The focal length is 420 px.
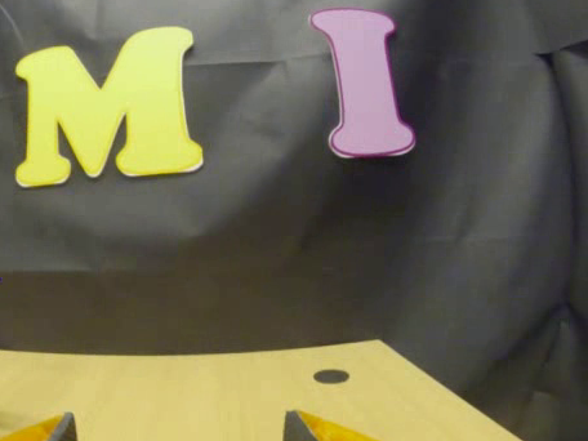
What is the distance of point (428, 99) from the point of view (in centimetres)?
70.3

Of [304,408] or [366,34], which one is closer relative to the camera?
[304,408]

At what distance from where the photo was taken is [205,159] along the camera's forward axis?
66.8 centimetres

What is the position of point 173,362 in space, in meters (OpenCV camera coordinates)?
(-0.198, 0.280, 0.651)

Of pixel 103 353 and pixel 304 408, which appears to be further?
pixel 103 353

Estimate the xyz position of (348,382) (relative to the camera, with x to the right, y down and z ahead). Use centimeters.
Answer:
(9.5, 27.0, 57.9)

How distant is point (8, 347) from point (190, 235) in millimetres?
464

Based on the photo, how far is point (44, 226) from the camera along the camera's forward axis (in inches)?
25.24

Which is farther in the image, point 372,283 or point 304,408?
point 372,283

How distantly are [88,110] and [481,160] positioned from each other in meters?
0.731

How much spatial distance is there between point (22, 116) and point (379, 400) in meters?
0.825

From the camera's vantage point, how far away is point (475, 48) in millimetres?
708

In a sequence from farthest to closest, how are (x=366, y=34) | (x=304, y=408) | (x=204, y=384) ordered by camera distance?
(x=366, y=34) → (x=204, y=384) → (x=304, y=408)

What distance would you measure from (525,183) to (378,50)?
390 millimetres

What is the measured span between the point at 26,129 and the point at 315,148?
0.537m

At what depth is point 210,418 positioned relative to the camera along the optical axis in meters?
0.461

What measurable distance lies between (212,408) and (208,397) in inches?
1.44

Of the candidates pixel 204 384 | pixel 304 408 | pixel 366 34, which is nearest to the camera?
pixel 304 408

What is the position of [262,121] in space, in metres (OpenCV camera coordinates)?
(-0.047, -0.186, 0.670)

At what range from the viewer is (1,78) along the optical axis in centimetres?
64.0

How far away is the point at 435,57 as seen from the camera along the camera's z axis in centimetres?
70.1

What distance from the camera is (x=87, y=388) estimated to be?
0.518m

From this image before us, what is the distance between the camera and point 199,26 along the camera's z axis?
0.678 meters
